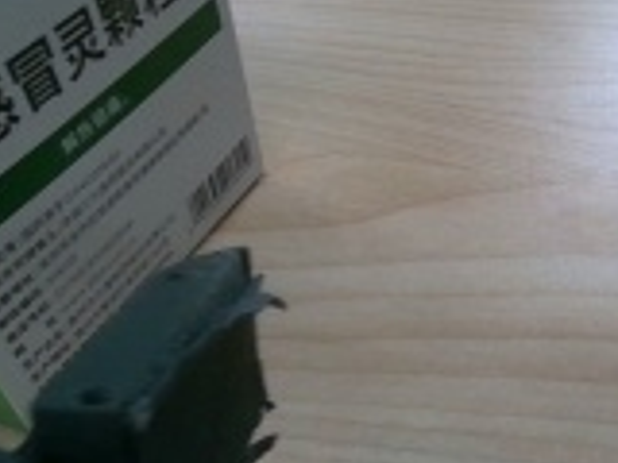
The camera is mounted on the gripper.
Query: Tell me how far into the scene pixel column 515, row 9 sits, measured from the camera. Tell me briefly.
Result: Looks like 23.6 centimetres.
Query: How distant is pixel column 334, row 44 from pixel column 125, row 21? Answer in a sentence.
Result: I get 9.7 centimetres.
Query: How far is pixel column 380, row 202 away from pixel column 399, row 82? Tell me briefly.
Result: About 4.6 centimetres apart.
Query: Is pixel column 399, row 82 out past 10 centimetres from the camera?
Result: yes
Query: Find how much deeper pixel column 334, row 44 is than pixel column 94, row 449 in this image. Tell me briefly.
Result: by 16.2 centimetres
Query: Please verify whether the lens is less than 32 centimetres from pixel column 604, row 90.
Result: yes
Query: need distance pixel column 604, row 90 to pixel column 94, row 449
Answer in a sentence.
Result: It comes to 17.1 centimetres.
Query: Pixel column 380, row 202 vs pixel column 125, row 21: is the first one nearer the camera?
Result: no
